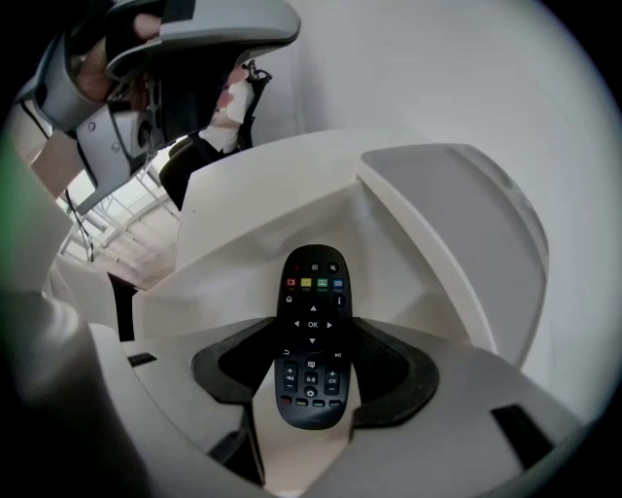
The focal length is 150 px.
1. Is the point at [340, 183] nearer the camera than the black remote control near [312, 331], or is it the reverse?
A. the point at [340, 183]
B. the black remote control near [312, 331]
B.
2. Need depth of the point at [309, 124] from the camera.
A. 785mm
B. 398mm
A.
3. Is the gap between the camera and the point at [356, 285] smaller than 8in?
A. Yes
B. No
A.
